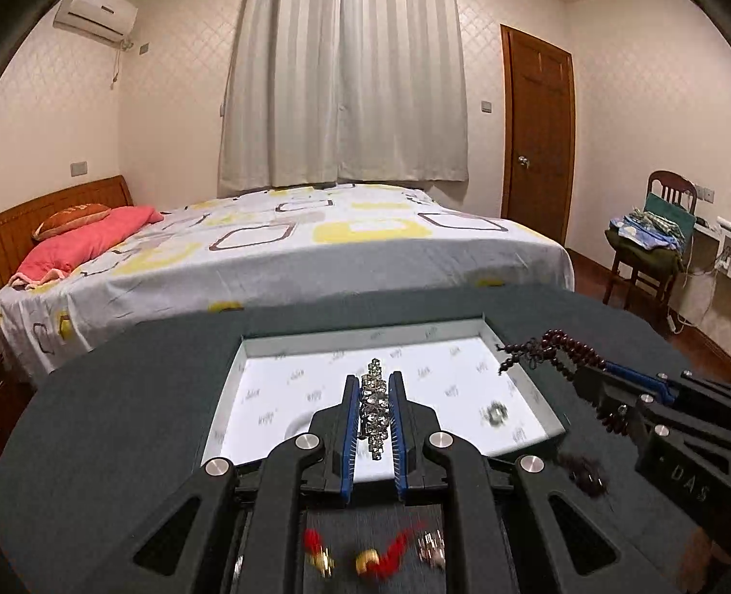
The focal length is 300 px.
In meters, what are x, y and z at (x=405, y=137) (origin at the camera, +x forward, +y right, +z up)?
(1.695, 0.247, 1.035)

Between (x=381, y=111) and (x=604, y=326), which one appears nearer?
(x=604, y=326)

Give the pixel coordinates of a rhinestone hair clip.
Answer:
(373, 412)

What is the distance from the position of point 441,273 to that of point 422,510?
1.569 ft

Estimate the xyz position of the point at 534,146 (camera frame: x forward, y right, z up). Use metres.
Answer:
(1.827, 1.312, 1.204)

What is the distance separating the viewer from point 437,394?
29.8 cm

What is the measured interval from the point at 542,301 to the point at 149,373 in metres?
0.70

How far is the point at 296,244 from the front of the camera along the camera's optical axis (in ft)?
1.96

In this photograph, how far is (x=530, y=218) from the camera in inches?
83.20

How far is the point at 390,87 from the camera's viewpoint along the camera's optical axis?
153.9 cm

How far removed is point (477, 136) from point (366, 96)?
0.85m

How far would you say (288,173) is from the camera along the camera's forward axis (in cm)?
169.3

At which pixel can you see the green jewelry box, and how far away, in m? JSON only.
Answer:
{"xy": [522, 387], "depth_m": 0.282}

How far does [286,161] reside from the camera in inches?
65.42

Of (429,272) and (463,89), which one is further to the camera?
(463,89)

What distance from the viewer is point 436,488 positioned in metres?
0.06

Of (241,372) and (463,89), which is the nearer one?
(241,372)

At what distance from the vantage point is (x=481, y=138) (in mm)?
1812

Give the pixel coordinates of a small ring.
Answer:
(494, 415)

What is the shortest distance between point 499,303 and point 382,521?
0.43 m
